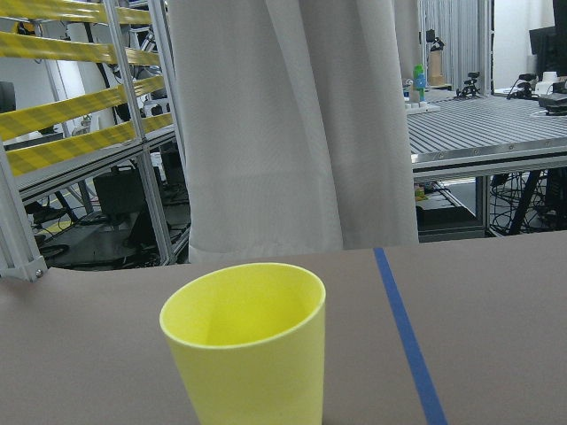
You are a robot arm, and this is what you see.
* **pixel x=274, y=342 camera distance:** 172 mm
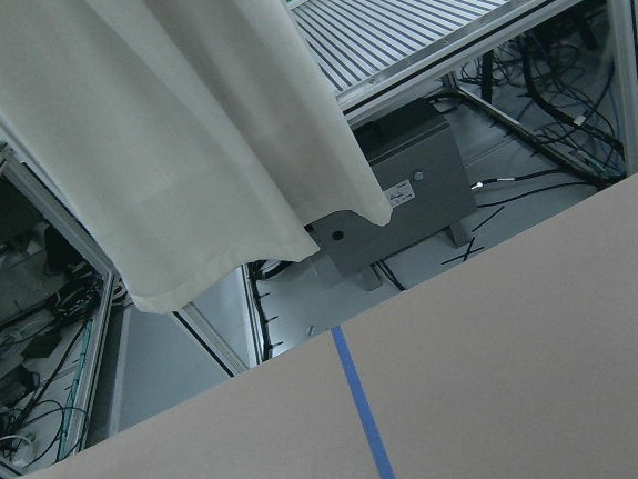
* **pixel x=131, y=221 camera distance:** 981 mm
